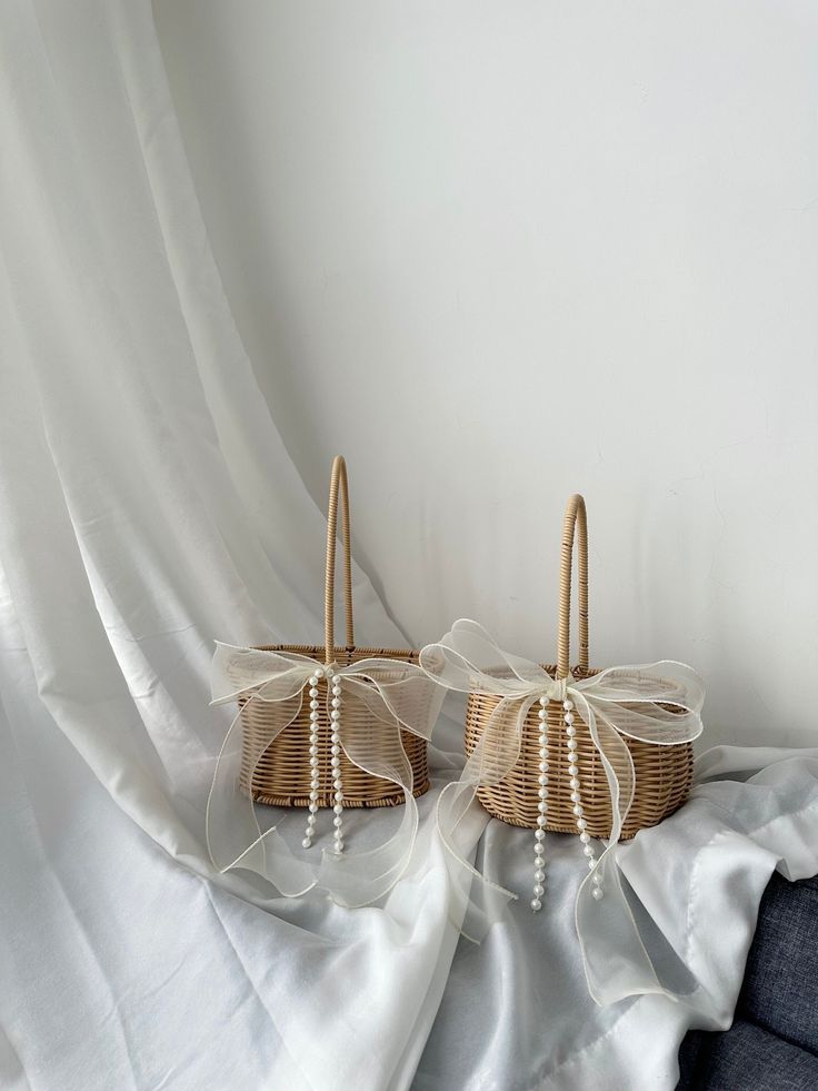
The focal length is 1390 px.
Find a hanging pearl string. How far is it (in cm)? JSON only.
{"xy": [540, 809], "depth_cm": 124.2}
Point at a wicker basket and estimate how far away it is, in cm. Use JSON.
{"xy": [293, 742], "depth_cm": 136.8}
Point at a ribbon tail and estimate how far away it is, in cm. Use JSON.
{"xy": [615, 911], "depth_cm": 117.6}
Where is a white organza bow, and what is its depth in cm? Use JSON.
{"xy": [607, 722], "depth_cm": 120.4}
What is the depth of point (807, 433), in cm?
133.5
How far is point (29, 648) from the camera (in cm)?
126.5
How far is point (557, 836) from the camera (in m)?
1.291
